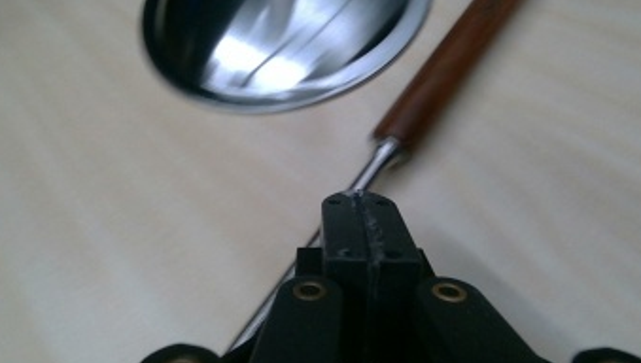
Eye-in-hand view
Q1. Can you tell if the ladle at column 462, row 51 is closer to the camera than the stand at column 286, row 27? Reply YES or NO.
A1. YES

